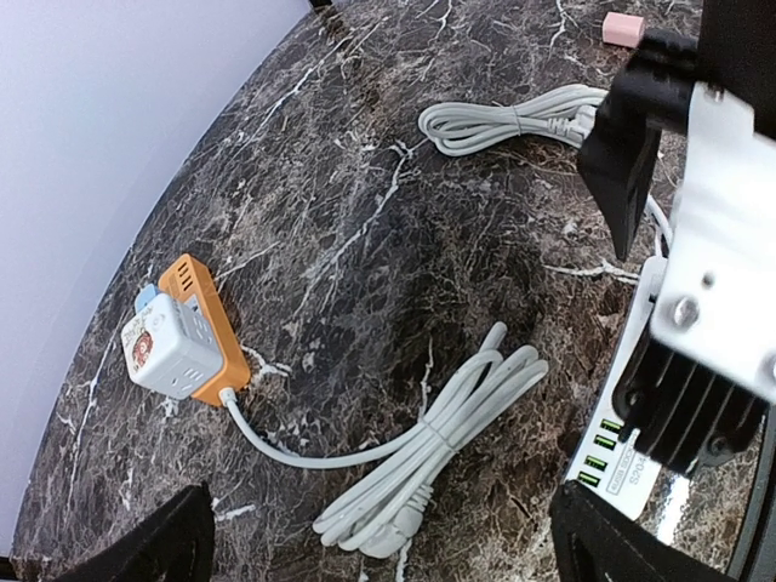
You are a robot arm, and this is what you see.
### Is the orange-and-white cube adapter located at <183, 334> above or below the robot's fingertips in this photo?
Above.

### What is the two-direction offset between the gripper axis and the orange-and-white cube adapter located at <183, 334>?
14.2 cm left, then 5.1 cm down.

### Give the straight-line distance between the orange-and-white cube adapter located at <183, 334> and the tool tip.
23.1 cm.

